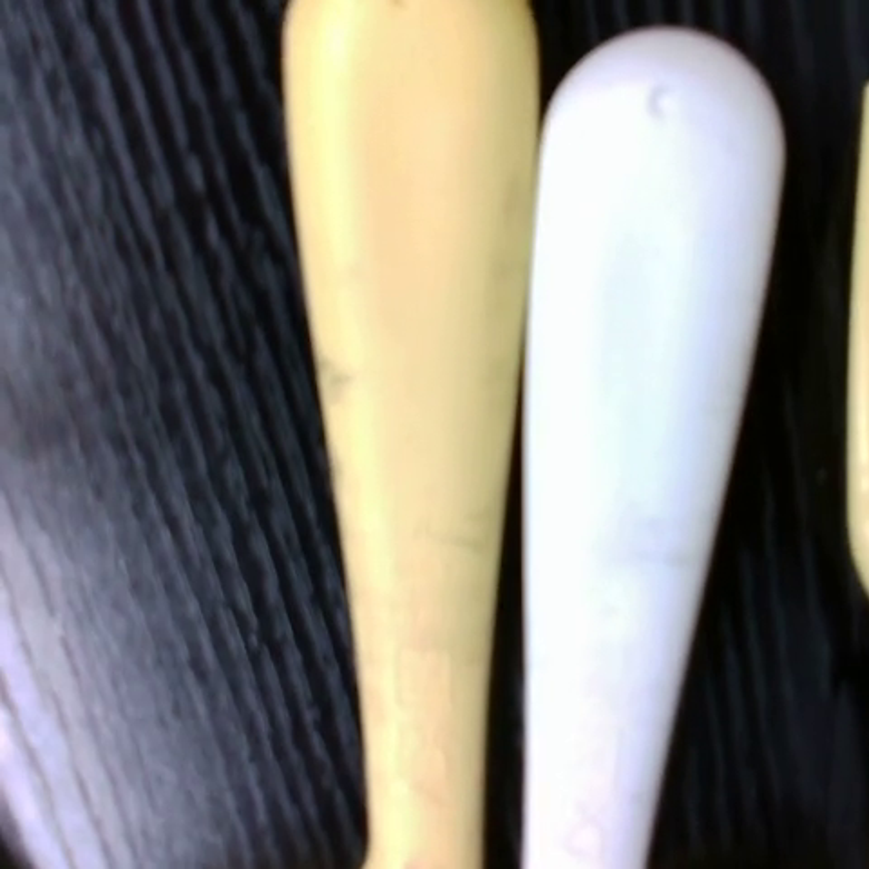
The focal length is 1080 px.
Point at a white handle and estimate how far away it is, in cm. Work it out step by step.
Pixel: (634, 437)
Edge pixels: (523, 442), (732, 457)
Apparent span = sqrt((732 - 523)**2 + (457 - 442)**2) = 210 px
True span ~ 2.0 cm
Depth = focal length * true span / apparent span = 1080 * 2.0 / 210 = 10.3 cm
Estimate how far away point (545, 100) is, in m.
0.098
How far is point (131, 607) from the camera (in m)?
0.116
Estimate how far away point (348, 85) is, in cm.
9.1
